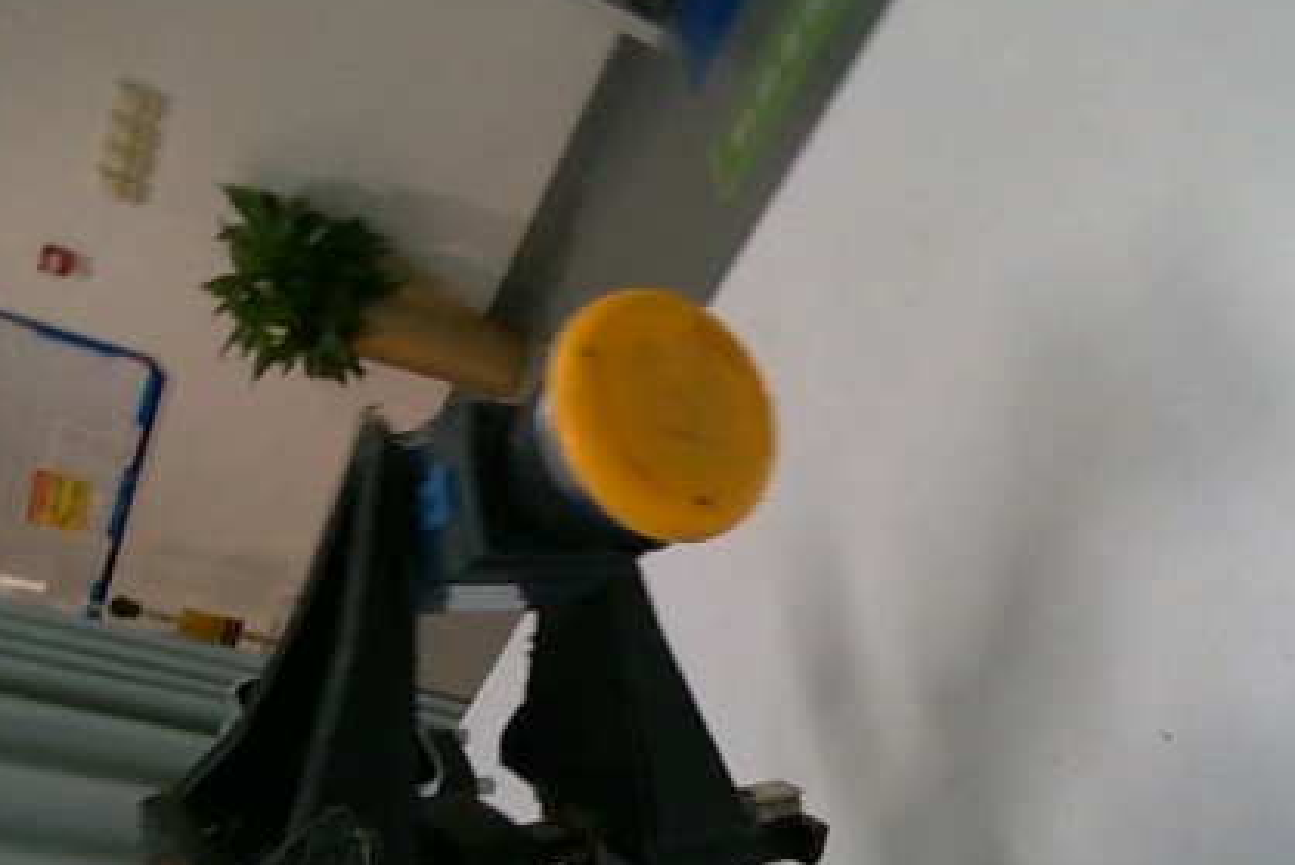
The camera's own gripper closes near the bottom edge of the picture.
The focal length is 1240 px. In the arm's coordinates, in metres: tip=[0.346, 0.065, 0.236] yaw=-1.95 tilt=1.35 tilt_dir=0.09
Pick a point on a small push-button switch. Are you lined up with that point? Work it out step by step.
Small push-button switch: pixel (658, 416)
Spot straight below the gripper: right of the picture
Error right in the picture ≈ -0.047 m
Error up in the picture ≈ 0.075 m
Picture right, in the arm's axes = (cos(yaw), sin(yaw)) = (cos(-1.95), sin(-1.95)) = (-0.370, -0.929)
Picture up, in the arm's axes = (-sin(yaw), cos(yaw)) = (0.929, -0.370)
Move = error right × picture right + error up × picture up = -0.047 × (-0.370, -0.929) + 0.075 × (0.929, -0.370) = (0.087, 0.016) m
New position = tip + move = (0.346, 0.065) + (0.087, 0.016) = (0.433, 0.081) m
Length of the move = √(0.087² + 0.016²) = 0.088 m
Lined up (within 0.02 m)? 0.088 ≥ 0.02, so no
